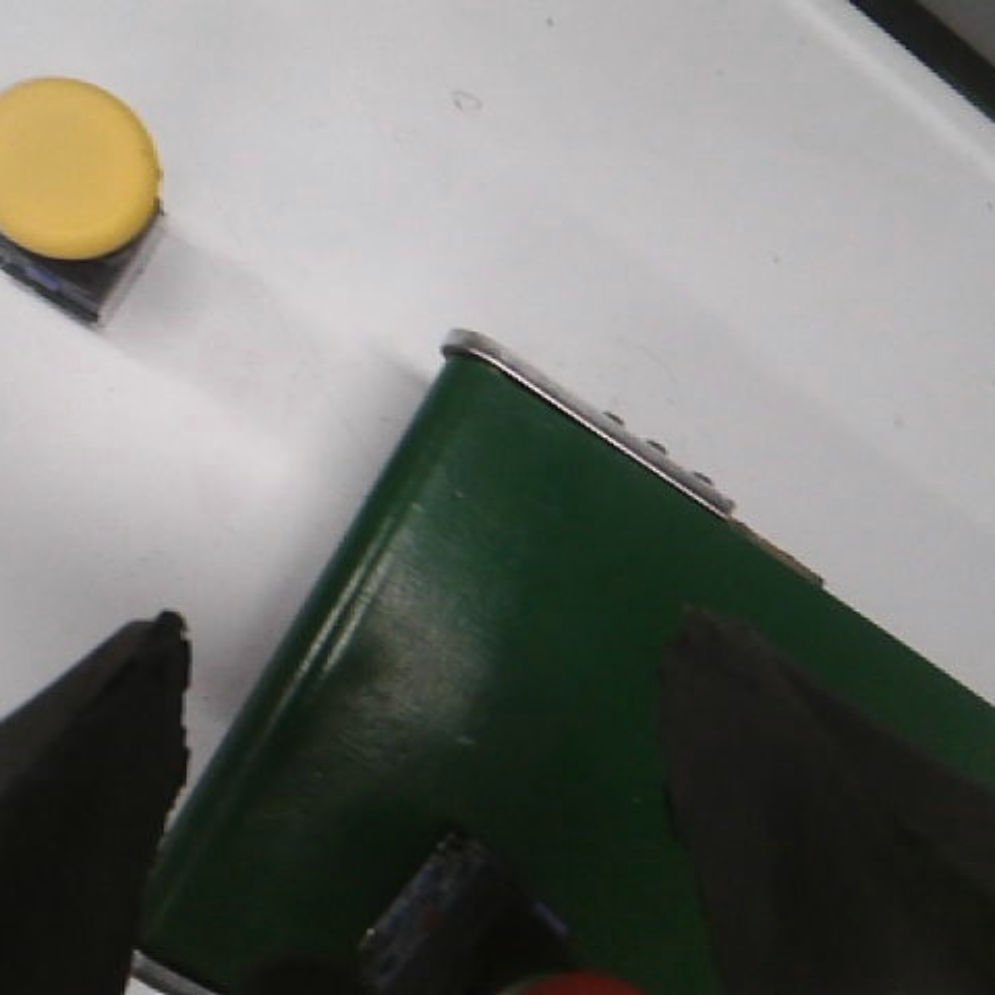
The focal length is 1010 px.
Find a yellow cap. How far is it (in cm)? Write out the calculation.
Position in the image: (63, 156)
Endpoints: (65, 79), (65, 258)
Span in the image = 258 − 79 = 179 px
Actual span ≈ 3.8 cm
Distance from the camera = focal length × actual span / span in the image = 1010 × 3.8 / 179 = 21.4 cm
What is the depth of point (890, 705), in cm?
26.6
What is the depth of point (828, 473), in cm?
34.8
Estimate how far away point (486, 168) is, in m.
0.324
